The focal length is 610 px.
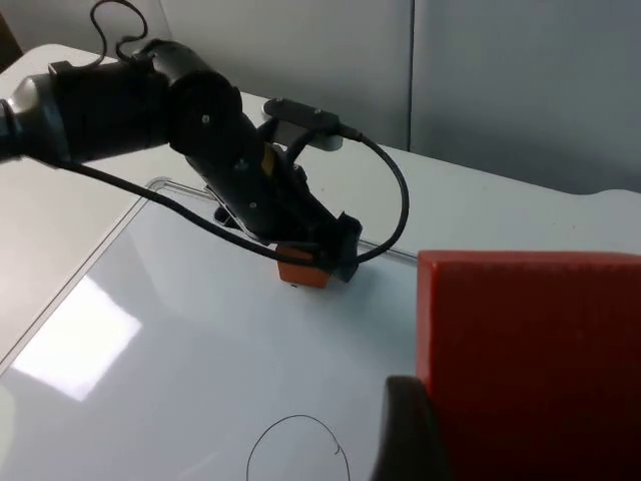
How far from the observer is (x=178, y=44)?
413 mm

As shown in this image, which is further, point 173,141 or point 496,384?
point 173,141

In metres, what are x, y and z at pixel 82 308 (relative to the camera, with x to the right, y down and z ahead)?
(-0.254, 0.054, 0.660)

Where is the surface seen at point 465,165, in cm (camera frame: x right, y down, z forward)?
(19.7, -12.5, 82.8)

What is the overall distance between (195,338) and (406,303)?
0.713 feet

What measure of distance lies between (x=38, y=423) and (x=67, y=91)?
360 millimetres

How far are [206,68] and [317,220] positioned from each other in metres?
0.158

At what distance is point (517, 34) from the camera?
0.652 m

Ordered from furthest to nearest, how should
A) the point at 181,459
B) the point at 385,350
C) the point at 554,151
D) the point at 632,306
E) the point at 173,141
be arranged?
the point at 554,151, the point at 385,350, the point at 181,459, the point at 173,141, the point at 632,306

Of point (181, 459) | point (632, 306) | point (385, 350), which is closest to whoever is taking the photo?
point (632, 306)

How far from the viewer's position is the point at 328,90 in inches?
33.60

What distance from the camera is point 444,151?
2.717 feet

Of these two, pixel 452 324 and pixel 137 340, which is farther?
pixel 137 340

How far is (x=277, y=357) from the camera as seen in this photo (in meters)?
0.598

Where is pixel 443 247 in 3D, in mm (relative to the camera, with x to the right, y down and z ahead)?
(136, -12, 674)

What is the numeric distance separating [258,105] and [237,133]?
47.1cm

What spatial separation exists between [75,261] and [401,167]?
40.3cm

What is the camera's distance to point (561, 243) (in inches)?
26.22

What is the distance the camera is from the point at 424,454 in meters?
0.088

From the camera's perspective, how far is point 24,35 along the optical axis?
113.8 cm

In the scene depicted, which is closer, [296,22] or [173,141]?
[173,141]

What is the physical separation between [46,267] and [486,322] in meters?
0.690

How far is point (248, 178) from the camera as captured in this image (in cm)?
45.2
